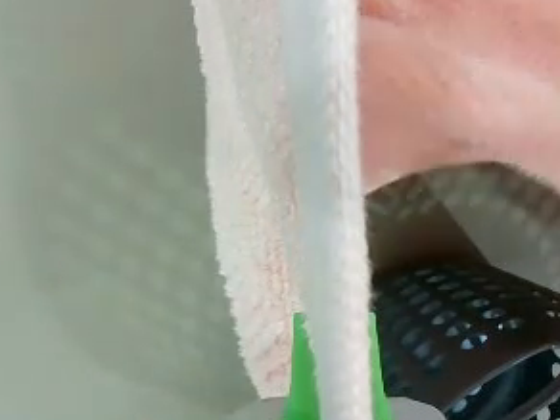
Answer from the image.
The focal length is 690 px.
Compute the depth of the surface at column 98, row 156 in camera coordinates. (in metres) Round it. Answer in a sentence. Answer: The camera is separated from the surface at column 98, row 156 by 0.45m.
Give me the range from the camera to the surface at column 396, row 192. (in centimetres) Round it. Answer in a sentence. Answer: From the lens, the surface at column 396, row 192 is about 50cm away.
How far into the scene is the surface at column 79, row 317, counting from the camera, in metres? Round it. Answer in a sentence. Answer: In camera coordinates, the surface at column 79, row 317 has a depth of 0.47m.
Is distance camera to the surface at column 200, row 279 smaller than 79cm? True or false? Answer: true
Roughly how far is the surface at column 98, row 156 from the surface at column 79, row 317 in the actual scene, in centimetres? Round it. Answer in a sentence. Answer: The 3D distance between the surface at column 98, row 156 and the surface at column 79, row 317 comes to 12cm.
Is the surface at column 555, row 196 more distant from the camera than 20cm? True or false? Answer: true
